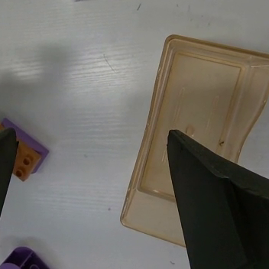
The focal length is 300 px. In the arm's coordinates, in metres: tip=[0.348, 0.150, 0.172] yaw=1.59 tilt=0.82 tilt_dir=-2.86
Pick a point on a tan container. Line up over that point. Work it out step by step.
Tan container: pixel (206, 137)
Spot straight below the gripper: (139, 103)
Offset right in the image ~ 0.064 m
Offset up in the image ~ -0.030 m
Image right, in the arm's axes = (cos(yaw), sin(yaw)) = (cos(1.59), sin(1.59)) = (-0.019, 1.000)
Image up, in the arm's axes = (-sin(yaw), cos(yaw)) = (-1.000, -0.019)
Move = offset right * image right + offset up * image up = 0.064 * (-0.019, 1.000) + (-0.030) * (-1.000, -0.019) = (0.029, 0.065) m
Target = tip + move = (0.348, 0.150) + (0.029, 0.065) = (0.377, 0.215) m
Length of the move = sqrt(0.029**2 + 0.065**2) = 0.071 m
Lined up before the move (within 0.02 m)? 0.071 >= 0.02, so no
